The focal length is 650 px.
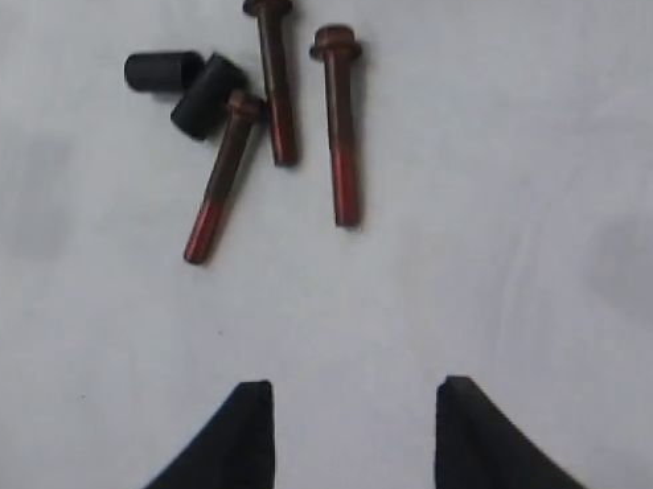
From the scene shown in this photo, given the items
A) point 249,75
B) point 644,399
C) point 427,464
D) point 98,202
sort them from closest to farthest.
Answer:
point 644,399 → point 427,464 → point 249,75 → point 98,202

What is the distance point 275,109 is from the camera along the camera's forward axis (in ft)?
0.833

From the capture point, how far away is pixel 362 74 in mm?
247

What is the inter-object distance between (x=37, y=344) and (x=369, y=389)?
0.571 feet

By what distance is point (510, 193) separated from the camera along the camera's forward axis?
0.711 ft

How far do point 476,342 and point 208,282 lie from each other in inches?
4.56

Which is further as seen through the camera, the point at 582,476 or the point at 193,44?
the point at 193,44

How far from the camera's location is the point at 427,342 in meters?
0.226

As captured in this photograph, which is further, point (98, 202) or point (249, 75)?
point (98, 202)

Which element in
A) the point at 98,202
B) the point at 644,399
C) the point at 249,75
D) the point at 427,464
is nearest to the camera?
the point at 644,399

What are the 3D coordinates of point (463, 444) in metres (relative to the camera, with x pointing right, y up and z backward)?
(0.020, -0.029, -0.095)

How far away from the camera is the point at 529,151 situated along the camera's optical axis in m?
0.215

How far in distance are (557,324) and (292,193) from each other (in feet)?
0.365

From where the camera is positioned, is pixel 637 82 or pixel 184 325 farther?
pixel 184 325

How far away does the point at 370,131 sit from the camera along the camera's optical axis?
244 mm

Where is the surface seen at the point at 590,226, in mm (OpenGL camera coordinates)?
(84, 6, -204)

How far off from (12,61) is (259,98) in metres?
0.169

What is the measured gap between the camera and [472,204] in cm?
22.3

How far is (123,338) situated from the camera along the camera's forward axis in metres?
0.292

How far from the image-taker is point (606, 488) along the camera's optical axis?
0.196 m

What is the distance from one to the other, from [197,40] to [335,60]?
8.0cm

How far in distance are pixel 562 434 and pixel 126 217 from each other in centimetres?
20.3

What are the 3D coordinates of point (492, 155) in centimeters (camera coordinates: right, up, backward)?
(5.7, 3.1, -22.1)
